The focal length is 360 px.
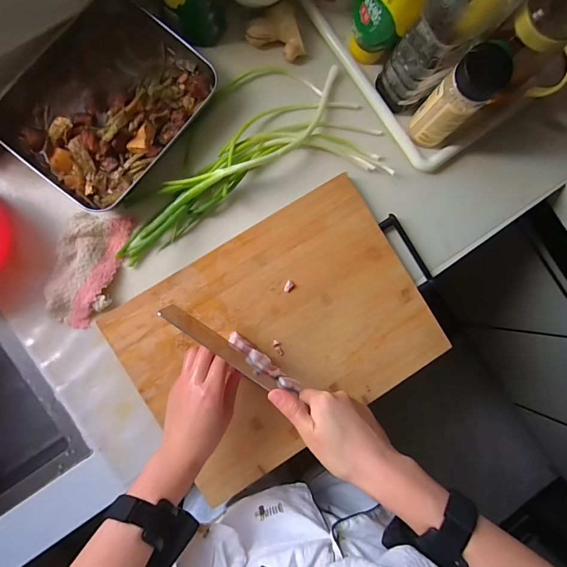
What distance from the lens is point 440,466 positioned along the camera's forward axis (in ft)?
5.344

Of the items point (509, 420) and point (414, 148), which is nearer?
point (414, 148)

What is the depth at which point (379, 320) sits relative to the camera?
51.8cm

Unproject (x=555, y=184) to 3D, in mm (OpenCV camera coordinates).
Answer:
(427, -155, 572)

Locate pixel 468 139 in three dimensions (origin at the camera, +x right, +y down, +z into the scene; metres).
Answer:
(0.282, -0.219, 0.555)

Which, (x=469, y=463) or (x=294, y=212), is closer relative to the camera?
(x=294, y=212)

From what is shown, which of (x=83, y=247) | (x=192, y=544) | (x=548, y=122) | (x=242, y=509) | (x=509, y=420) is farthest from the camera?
(x=509, y=420)

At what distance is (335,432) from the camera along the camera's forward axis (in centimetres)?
34.4

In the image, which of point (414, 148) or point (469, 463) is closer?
point (414, 148)

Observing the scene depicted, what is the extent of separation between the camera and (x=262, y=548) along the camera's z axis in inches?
15.22

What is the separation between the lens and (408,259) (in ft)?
1.789

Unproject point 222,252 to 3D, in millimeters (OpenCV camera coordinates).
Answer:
(-83, -42, 500)

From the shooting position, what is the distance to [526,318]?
112.2 centimetres

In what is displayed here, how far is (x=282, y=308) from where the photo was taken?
1.666 feet

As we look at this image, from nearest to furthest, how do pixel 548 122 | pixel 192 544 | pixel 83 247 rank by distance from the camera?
pixel 192 544 → pixel 83 247 → pixel 548 122

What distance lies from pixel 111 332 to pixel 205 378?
170 millimetres

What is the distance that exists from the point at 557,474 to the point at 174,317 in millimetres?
1701

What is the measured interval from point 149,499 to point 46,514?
1.022 feet

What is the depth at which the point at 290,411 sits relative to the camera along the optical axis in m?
0.359

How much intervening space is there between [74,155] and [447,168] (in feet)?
1.743

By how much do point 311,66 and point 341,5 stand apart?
7.6 centimetres

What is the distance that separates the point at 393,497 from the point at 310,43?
548 mm
